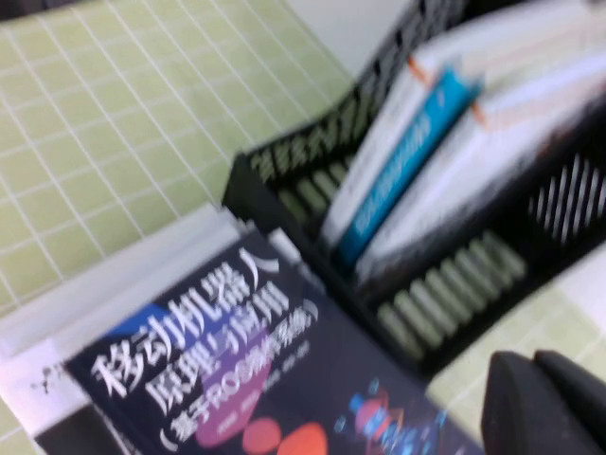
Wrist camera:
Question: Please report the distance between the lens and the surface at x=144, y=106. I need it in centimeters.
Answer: About 65 cm.

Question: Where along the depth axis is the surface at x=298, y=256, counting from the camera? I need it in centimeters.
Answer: About 49 cm.

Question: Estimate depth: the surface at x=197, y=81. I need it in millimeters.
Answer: About 688 mm.

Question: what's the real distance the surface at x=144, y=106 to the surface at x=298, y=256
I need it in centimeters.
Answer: About 29 cm.

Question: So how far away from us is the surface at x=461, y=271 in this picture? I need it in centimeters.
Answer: About 62 cm.

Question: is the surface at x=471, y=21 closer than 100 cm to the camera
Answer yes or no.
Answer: Yes.

